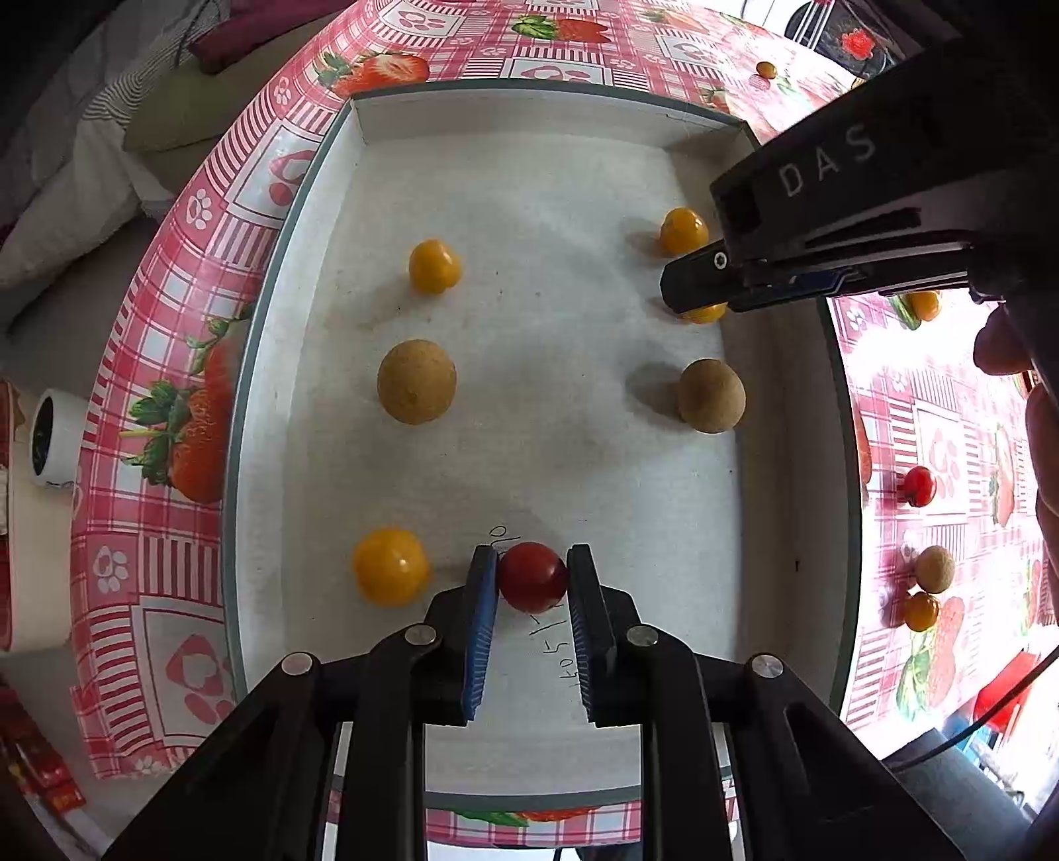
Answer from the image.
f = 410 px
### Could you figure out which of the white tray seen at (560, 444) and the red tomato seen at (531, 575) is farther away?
the white tray

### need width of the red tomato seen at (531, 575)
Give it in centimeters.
approximately 2.1cm

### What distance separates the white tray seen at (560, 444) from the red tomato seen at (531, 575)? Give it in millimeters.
approximately 47mm

